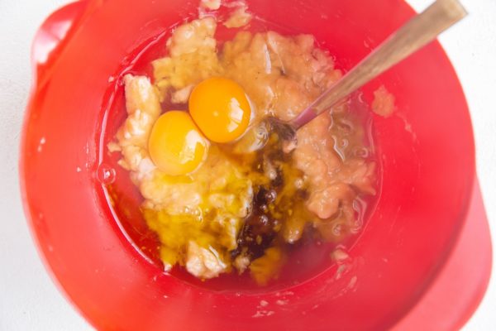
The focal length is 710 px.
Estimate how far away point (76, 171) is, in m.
0.409
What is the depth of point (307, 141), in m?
0.426
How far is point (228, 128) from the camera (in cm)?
41.8
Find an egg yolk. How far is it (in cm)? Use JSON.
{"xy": [220, 109], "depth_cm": 41.5}
